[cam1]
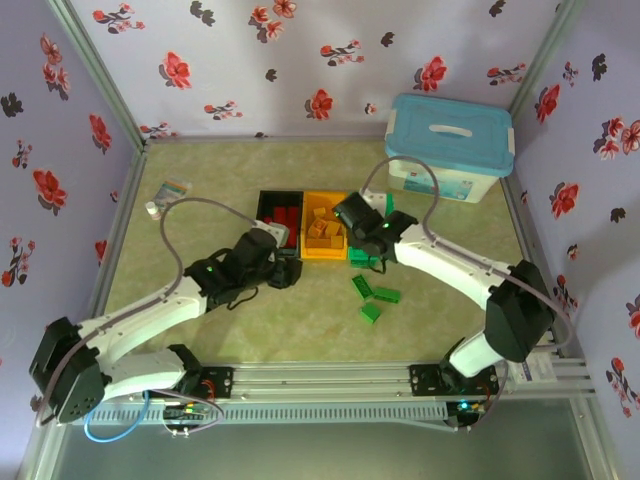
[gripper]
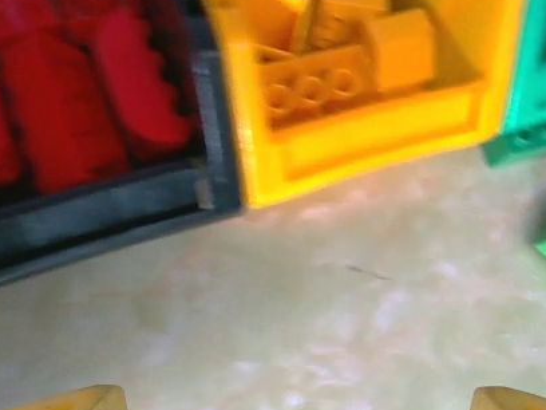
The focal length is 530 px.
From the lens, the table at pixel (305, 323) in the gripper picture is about 23 centimeters away.
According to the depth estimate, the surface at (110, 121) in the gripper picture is 21 centimeters from the camera.
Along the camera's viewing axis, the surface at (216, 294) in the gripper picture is 22 centimeters out.
